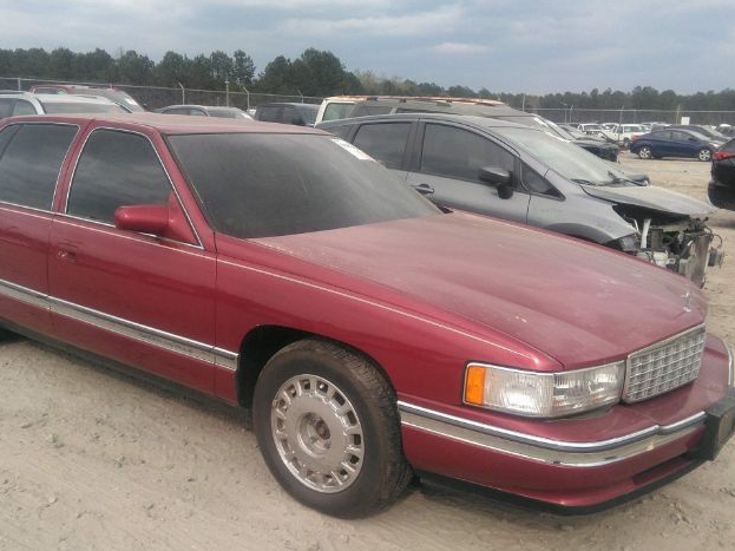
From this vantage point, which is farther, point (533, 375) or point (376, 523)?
point (376, 523)

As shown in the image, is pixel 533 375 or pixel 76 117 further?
pixel 76 117

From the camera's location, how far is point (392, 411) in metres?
2.93

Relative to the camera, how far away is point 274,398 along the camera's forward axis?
130 inches

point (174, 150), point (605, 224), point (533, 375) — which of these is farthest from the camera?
point (605, 224)

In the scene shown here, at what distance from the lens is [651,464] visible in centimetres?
289

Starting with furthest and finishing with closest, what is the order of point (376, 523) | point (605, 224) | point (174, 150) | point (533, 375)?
point (605, 224)
point (174, 150)
point (376, 523)
point (533, 375)

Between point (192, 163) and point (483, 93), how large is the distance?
4703 cm

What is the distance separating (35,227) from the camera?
4.25 metres

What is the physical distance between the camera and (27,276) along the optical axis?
14.2 feet

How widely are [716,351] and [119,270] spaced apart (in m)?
2.90

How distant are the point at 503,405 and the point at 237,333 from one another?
1241 mm

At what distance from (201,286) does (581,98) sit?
6027 centimetres

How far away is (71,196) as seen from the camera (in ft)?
13.6

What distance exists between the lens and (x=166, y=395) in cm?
444

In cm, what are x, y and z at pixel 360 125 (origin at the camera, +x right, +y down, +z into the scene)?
(-7, -147, 757)

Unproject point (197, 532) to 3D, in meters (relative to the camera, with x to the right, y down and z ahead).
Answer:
(-0.69, 1.04, 3.07)

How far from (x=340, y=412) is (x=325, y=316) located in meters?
0.39

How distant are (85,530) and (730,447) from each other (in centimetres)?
321

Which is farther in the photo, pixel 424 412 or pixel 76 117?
pixel 76 117

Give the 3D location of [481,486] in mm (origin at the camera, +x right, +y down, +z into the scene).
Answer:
(416, 770, 2817)

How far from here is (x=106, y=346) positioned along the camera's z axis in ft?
13.0

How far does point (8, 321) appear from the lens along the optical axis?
15.3 feet
